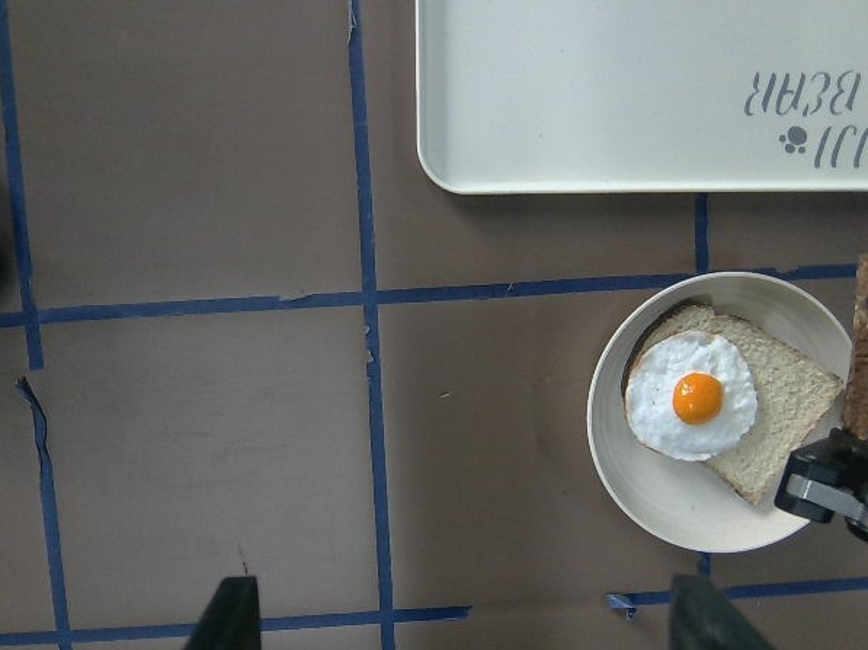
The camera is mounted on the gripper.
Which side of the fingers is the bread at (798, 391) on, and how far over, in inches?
Right: 10.3 inches

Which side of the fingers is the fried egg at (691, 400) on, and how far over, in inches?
Right: 7.0 inches

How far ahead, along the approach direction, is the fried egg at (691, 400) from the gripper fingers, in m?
About 0.299 metres

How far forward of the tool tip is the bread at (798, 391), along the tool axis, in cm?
About 31.6 centimetres

